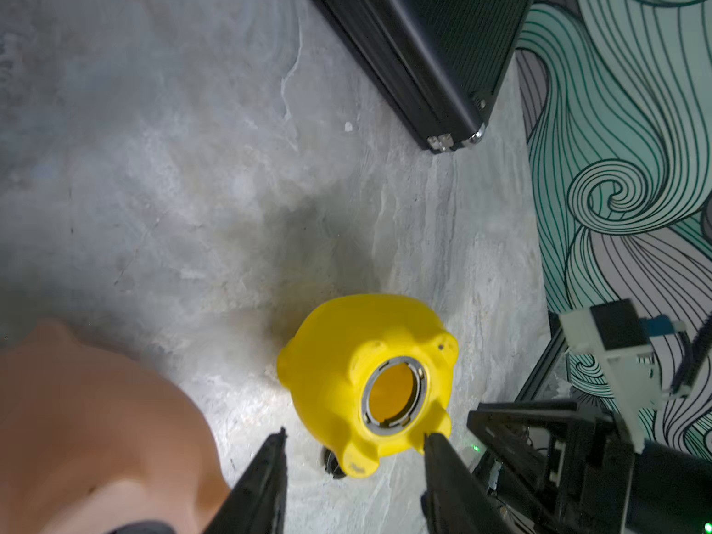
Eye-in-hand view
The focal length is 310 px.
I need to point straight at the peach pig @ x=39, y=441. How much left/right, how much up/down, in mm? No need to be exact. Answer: 94 mm left / 4 mm up.
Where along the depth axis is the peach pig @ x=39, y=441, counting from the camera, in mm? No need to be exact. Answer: 91 mm.
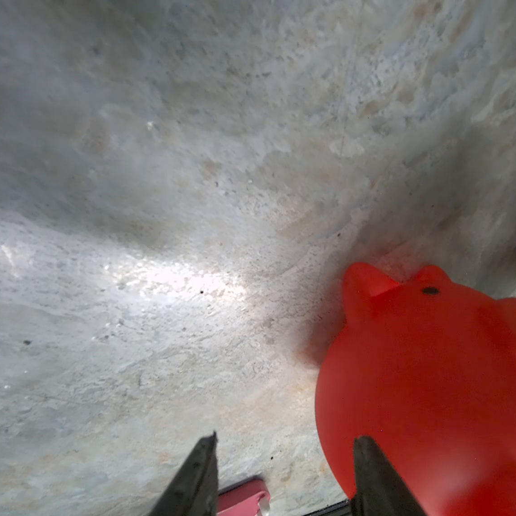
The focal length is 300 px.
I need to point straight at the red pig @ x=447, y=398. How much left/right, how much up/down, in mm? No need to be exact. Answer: 60 mm right / 0 mm up.
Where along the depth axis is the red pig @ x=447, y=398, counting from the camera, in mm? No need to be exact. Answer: 111 mm.
